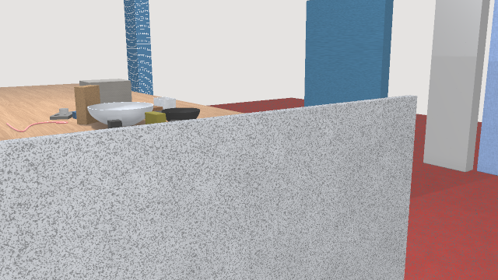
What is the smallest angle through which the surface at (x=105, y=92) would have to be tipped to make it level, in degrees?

90 degrees

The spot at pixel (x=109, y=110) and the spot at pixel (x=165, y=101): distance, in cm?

33.5cm

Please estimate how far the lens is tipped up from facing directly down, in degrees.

78 degrees

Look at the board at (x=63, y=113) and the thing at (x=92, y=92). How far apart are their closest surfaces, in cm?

8.3cm

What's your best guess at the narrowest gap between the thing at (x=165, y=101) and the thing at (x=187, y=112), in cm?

17.8cm

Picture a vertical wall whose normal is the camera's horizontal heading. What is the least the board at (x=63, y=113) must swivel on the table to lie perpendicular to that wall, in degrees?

6 degrees

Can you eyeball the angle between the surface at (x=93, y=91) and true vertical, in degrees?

0 degrees

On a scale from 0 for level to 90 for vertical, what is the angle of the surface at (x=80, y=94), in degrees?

90 degrees

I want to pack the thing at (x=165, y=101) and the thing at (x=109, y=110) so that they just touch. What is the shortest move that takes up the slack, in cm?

16.0cm

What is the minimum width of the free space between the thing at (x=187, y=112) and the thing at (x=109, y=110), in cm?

2.3cm

